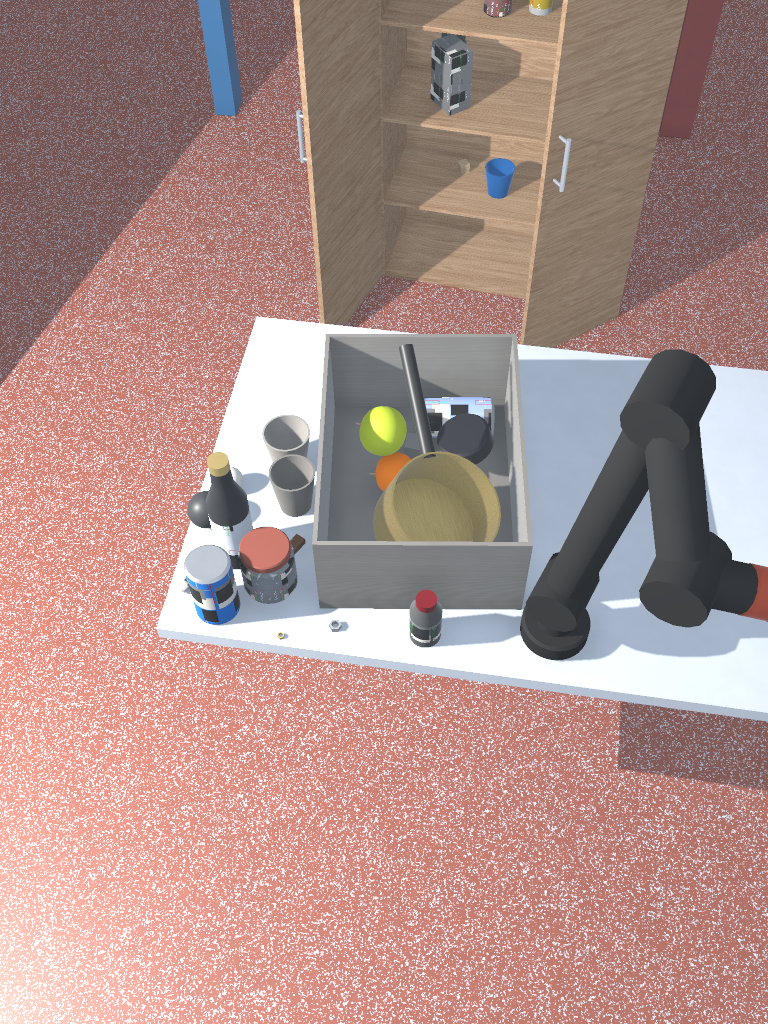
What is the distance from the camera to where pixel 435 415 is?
1.75 metres

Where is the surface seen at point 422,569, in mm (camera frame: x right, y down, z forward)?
(54, 81, 1531)

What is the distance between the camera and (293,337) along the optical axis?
1.95 meters

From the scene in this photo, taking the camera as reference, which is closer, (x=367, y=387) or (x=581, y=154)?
(x=367, y=387)

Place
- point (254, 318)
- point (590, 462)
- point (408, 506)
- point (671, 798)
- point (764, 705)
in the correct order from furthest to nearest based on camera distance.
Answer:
point (254, 318), point (671, 798), point (590, 462), point (408, 506), point (764, 705)

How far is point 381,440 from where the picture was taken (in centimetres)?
166.4

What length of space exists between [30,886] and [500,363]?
1400mm

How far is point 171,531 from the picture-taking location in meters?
2.68

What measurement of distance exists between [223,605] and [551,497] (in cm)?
54.9

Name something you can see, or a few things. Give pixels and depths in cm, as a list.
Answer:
- jar [267, 565]: 155.2 cm
- pot [435, 487]: 168.9 cm

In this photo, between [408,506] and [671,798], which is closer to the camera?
[408,506]

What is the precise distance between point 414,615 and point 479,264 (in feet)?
6.28

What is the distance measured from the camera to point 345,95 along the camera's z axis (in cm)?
255.4

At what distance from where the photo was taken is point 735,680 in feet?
5.07

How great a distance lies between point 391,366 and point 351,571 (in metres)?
0.40

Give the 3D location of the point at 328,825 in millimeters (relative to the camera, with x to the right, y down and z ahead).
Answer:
(-114, 646, 2247)

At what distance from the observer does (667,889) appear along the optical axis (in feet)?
7.10

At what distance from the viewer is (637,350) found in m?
3.02
